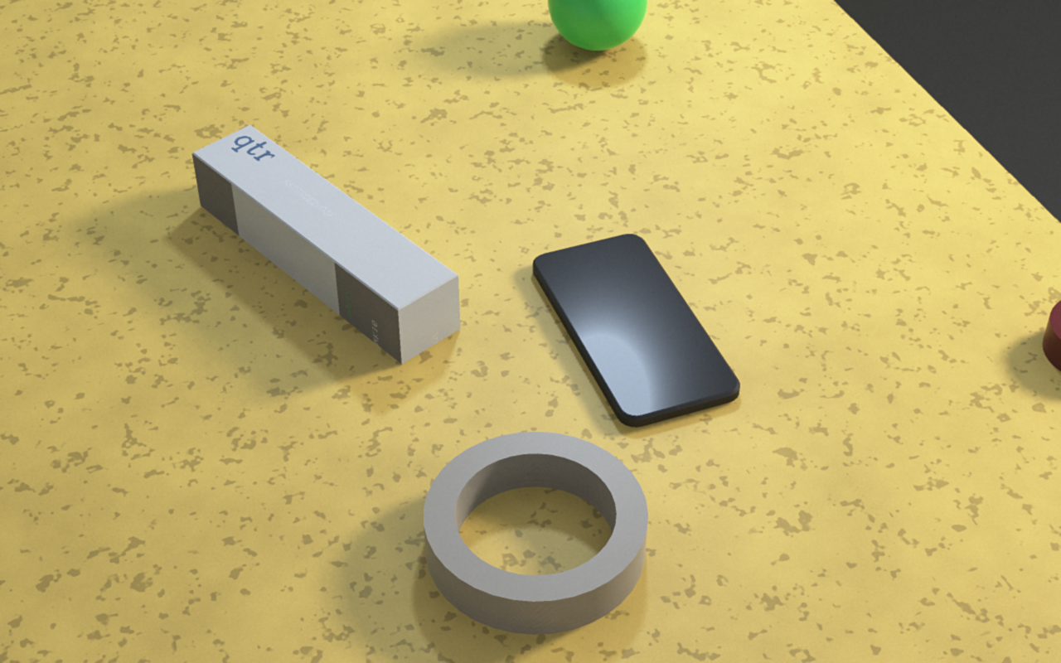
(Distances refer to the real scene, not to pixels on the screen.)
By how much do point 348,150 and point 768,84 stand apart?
27.9 centimetres

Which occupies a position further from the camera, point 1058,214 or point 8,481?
point 1058,214

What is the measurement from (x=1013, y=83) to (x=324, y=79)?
187.2 centimetres

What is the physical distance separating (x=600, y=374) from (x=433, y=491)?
0.423 feet

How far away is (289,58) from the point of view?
1111mm

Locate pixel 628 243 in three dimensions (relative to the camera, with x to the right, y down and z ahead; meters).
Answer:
(0.056, -0.051, 0.954)

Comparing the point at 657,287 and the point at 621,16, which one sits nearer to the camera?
the point at 657,287

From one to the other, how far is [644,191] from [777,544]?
0.28 m

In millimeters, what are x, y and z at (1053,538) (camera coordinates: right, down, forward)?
(252, 100, 802)

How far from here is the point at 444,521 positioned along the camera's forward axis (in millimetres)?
778

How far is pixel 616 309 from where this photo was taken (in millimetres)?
912

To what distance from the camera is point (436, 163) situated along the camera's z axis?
102.4 cm

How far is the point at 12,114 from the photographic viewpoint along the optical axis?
106.2 cm

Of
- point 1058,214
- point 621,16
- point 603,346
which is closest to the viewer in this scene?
point 603,346

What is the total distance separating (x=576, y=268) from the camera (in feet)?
3.08

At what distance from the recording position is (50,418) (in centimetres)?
86.1

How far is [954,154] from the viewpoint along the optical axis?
1.03 metres

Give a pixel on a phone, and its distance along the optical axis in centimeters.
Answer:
(635, 331), 89.9 centimeters
